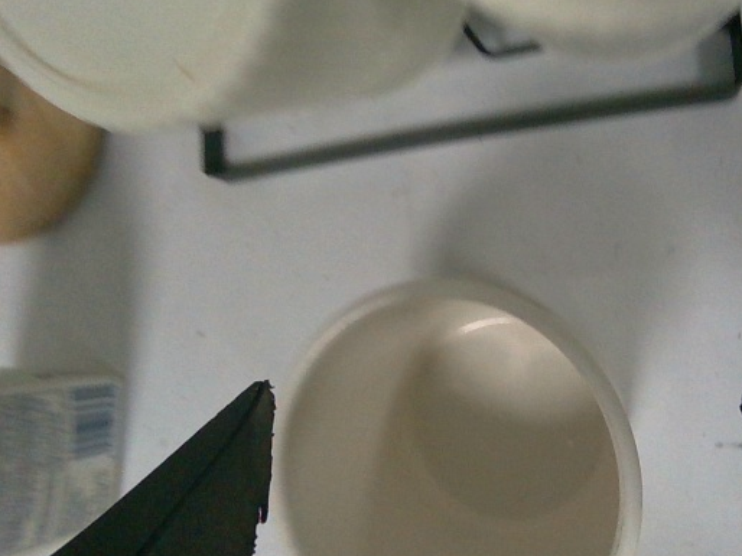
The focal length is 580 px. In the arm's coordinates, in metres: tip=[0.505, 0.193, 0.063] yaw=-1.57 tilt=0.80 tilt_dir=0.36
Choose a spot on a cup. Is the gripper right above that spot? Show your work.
Cup: at (459, 451)
Spot straight below the gripper: (568, 383)
Error right in the picture ≈ -0.041 m
Error up in the picture ≈ -0.026 m
Picture right, in the arm's axes = (cos(yaw), sin(yaw)) = (cos(-1.57), sin(-1.57)) = (0.001, -1.000)
Picture up, in the arm's axes = (-sin(yaw), cos(yaw)) = (1.000, 0.001)
Move = error right × picture right + error up × picture up = -0.041 × (0.001, -1.000) + (-0.026) × (1.000, 0.001) = (-0.026, 0.041) m
New position = tip + move = (0.505, 0.193) + (-0.026, 0.041) = (0.479, 0.234) m
Distance to move = √((-0.026)² + 0.041²) = 0.049 m
Lined up (within 0.02 m)? 0.049 ≥ 0.02, so no
